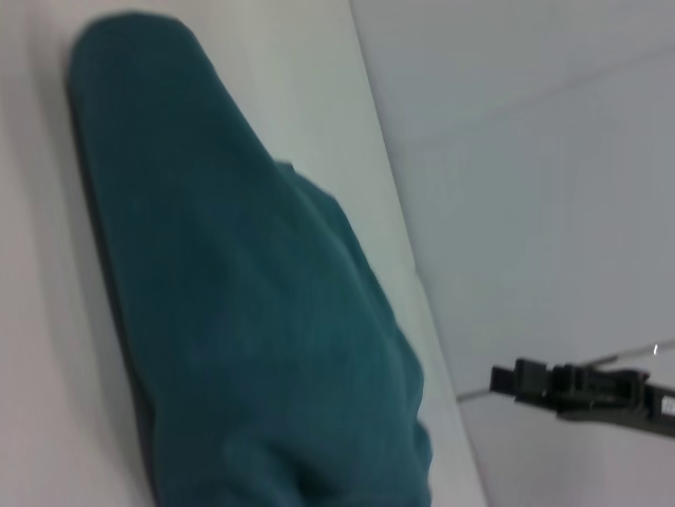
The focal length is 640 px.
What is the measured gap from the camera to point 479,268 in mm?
855

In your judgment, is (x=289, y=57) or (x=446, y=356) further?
(x=446, y=356)

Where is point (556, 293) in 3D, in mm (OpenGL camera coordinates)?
(281, -44, -805)

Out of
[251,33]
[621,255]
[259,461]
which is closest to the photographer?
[259,461]

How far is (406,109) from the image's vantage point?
3.158ft

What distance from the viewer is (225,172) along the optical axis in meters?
0.248

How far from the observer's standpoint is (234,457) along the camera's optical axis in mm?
226

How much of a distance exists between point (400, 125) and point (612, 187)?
31.1 cm

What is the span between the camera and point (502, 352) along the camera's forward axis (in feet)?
2.677

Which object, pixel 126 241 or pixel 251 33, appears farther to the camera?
pixel 251 33

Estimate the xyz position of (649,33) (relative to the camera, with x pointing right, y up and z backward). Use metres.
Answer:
(0.409, 0.288, -0.832)

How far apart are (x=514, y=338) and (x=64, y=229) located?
2.192 ft

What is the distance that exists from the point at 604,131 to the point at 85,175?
0.727 metres

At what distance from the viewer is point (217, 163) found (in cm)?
24.8

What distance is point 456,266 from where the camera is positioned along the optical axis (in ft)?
2.854

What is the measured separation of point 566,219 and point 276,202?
2.134 feet

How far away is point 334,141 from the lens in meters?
0.690

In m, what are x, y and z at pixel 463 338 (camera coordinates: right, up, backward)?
(0.174, -0.106, -0.841)

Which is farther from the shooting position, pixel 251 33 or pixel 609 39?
pixel 609 39

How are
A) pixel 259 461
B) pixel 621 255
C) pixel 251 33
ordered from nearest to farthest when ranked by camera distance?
pixel 259 461 → pixel 251 33 → pixel 621 255

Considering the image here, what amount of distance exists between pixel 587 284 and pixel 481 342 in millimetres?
148

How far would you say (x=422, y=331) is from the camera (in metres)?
0.785

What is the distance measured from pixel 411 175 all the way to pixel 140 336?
739mm
